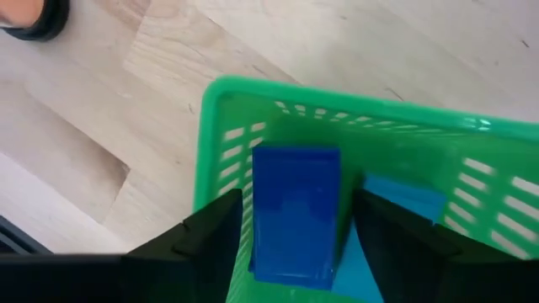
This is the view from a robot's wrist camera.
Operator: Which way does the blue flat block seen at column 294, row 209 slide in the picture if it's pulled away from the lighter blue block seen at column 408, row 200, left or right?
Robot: left
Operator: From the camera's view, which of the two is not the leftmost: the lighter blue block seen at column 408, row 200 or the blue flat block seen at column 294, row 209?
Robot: the lighter blue block
